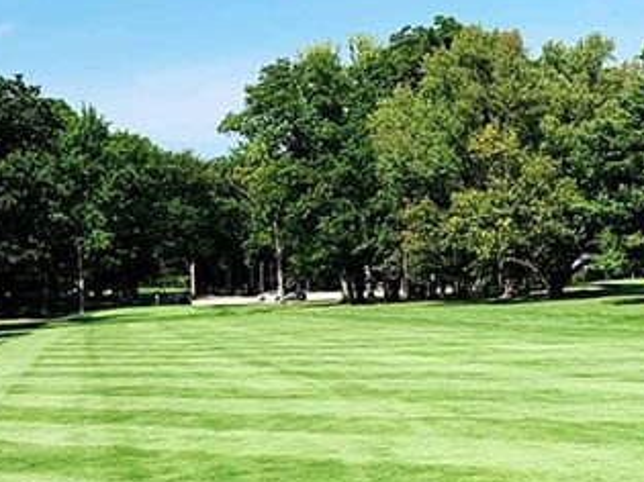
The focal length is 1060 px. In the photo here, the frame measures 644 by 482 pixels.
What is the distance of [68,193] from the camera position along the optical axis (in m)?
77.3

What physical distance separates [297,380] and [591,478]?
34.7 ft

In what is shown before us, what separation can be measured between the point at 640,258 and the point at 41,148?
139 feet

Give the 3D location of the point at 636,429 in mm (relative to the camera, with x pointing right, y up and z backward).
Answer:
(3815, -2300, -12835)

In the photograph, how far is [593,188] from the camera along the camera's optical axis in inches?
2403

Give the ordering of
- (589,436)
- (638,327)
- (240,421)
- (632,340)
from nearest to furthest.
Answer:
(589,436) < (240,421) < (632,340) < (638,327)

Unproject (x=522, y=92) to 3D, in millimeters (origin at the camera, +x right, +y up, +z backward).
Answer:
(12043, 8829, -65578)

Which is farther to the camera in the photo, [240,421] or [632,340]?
[632,340]

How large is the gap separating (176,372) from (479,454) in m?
13.0

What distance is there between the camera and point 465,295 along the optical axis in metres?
77.3

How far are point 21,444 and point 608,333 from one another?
23325mm

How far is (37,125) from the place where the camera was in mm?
74032

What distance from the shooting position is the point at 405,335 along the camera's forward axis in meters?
35.3

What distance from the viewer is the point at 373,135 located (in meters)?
77.7

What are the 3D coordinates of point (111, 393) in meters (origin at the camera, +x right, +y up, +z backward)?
(-4.00, -2.89, -19.75)

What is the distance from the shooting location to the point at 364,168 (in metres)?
78.0

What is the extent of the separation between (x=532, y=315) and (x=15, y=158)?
38.5 m

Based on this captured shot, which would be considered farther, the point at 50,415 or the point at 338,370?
the point at 338,370

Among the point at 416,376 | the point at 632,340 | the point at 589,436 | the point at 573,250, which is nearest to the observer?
the point at 589,436

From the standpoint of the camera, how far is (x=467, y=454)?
11632 millimetres

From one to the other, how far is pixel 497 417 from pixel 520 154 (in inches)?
2014

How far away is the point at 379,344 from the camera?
102 feet
